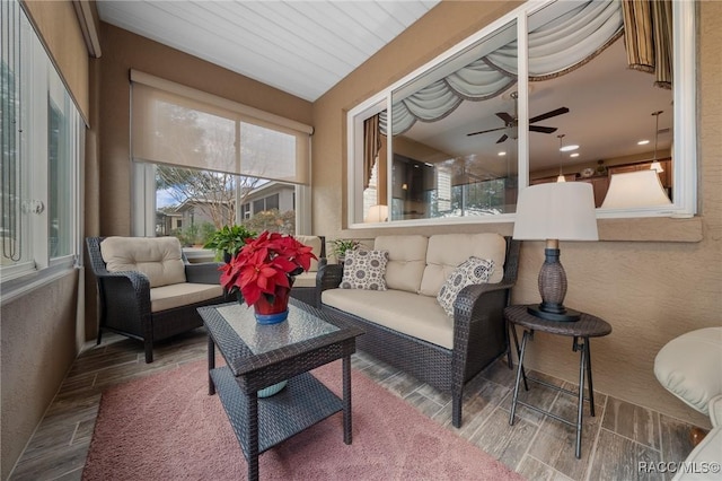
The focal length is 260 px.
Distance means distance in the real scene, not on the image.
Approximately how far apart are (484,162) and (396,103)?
1.27 m

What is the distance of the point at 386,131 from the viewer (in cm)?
312

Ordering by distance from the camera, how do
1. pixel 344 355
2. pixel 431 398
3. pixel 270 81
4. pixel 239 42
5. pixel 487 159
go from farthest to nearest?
pixel 270 81 → pixel 239 42 → pixel 487 159 → pixel 431 398 → pixel 344 355

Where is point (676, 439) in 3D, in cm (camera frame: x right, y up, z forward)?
(146, -92, 122)

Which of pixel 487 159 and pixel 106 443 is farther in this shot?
pixel 487 159

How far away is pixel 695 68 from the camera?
1.32 metres

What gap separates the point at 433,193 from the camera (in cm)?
268

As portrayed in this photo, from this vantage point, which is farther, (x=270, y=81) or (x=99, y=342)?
(x=270, y=81)

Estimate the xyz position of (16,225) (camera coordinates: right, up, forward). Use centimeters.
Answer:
(-172, 8, 131)

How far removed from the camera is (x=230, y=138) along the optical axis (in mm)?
3197

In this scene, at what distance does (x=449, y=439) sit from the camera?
1.21 m

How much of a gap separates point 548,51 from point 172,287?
3533 millimetres

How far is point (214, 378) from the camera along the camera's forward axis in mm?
1378

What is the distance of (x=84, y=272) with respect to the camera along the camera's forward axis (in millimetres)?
2318

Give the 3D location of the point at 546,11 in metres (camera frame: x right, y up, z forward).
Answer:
(1.31, 1.61, 1.85)

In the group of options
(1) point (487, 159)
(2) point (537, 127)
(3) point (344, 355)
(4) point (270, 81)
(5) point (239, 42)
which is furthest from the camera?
(4) point (270, 81)

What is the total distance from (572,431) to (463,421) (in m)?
0.50

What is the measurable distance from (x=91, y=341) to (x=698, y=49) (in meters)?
4.53

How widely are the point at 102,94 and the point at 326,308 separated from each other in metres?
2.90

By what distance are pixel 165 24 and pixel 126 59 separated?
1.70 ft

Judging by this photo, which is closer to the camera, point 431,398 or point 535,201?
point 535,201

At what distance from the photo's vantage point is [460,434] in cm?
125

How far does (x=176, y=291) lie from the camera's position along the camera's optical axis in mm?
2170
